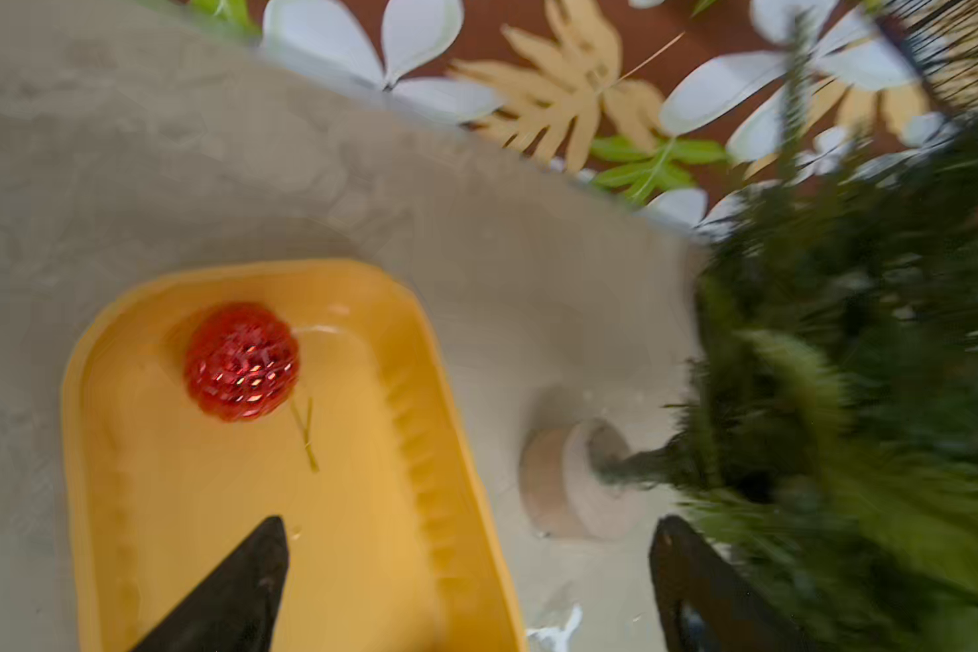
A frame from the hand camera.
- With x increasing rightward, is the step dx from the lattice red bauble to the image centre positive?
- yes
- If the robot shifts sideways to the camera's right, does it go toward or away from the lattice red bauble?
- away from
